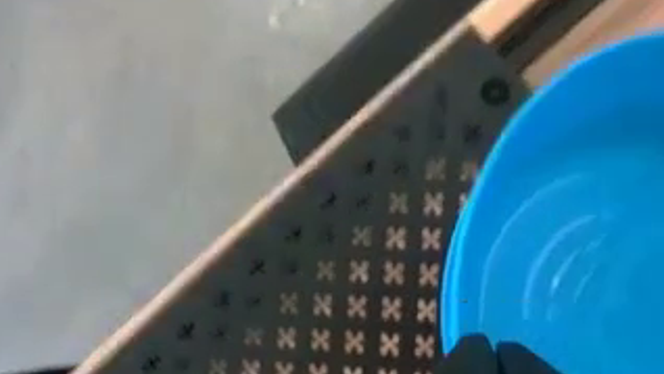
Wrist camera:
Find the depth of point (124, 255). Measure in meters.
1.327 meters
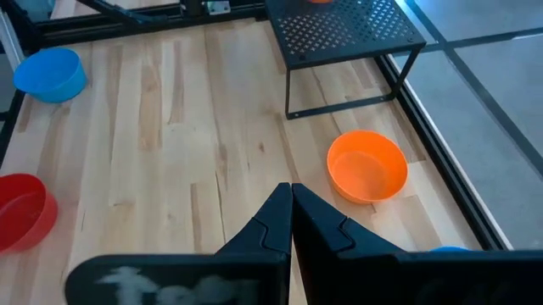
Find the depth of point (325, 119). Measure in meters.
0.511 meters
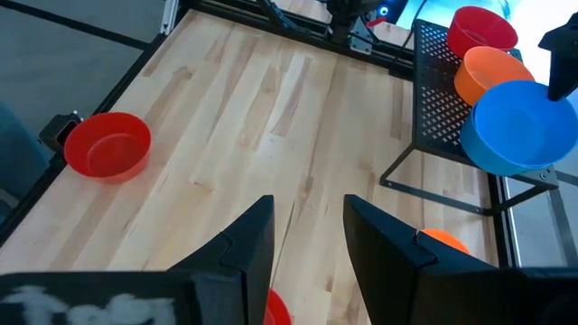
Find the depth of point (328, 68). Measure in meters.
0.670 meters
